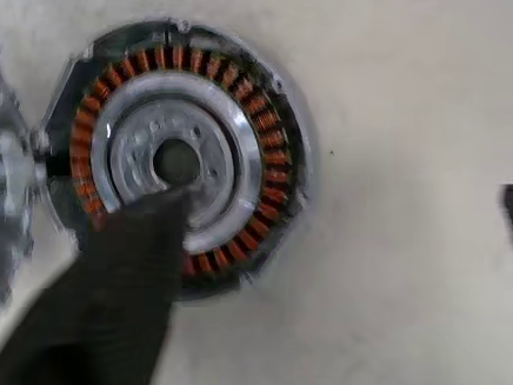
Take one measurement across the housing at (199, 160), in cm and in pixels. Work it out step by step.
Physical size ≈ 9.3 cm
Endpoints: (62, 78), (298, 220)
Size in the image = √((298 − 62)² + (220 − 78)²) = 275 px
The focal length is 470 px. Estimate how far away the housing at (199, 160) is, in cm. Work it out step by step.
Depth = focal length × physical size ÷ size in the image = 470 × 9.3 ÷ 275 = 15.9 cm
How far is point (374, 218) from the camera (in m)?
0.159
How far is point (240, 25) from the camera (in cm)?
15.8
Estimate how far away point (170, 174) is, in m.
0.158
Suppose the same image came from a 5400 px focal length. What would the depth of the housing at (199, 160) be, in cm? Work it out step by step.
Depth = focal length × physical size ÷ size in the image = 5400 × 9.3 ÷ 275 = 182.6 cm
